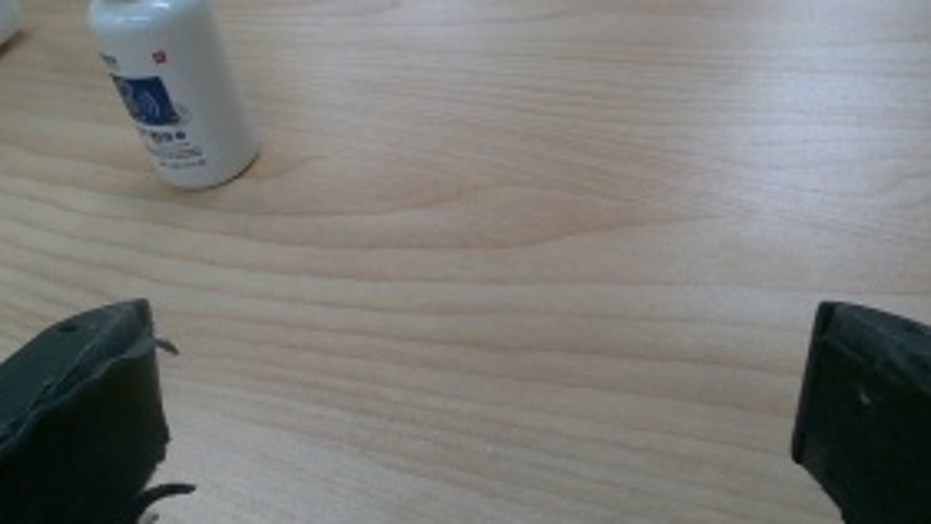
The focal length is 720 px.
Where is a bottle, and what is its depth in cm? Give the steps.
Location: (167, 64)
Edge pixels: (101, 57), (213, 19)
Apparent size = √((213 − 101)² + (57 − 19)²) = 118 px
Actual size ≈ 2.9 cm
Distance from the camera = focal length × actual size ÷ apparent size = 720 × 2.9 ÷ 118 = 17.7 cm
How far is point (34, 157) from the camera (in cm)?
23.0
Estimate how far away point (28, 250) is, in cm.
19.6
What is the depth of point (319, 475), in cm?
13.4
